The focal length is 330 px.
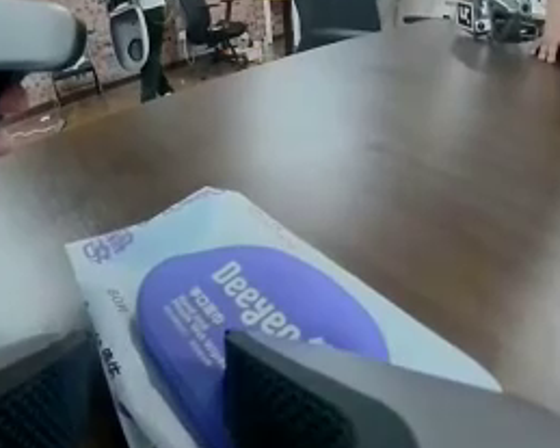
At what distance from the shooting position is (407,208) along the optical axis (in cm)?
22.1

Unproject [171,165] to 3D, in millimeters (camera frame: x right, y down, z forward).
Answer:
(-88, -48, 259)

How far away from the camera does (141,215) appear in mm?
208

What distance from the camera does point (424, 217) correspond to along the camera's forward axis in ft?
0.708

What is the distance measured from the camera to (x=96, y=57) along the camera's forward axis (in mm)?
2668

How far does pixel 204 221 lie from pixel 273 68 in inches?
15.33

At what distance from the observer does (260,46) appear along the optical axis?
349.8cm

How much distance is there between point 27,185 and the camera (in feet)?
0.762

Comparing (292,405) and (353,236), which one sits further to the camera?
(353,236)

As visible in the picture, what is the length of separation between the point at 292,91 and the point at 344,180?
19.2cm

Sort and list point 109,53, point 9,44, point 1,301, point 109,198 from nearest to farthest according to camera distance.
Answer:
point 9,44
point 1,301
point 109,198
point 109,53

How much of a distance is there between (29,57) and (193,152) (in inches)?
7.86

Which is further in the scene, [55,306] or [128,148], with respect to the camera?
[128,148]

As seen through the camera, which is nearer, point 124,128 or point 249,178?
point 249,178

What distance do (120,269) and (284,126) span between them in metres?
0.220

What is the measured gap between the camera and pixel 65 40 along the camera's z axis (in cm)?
8.4

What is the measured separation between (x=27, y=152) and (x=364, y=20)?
1335 millimetres

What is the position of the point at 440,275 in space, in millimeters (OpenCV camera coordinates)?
(85, 28, 181)

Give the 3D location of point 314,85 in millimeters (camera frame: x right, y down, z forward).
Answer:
(51, -171, 407)

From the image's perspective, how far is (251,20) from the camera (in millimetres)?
3829

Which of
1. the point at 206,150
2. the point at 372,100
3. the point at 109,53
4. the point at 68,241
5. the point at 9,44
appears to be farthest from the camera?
the point at 109,53

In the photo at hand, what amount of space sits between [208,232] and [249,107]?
0.762ft

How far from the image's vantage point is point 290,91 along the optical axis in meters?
0.387
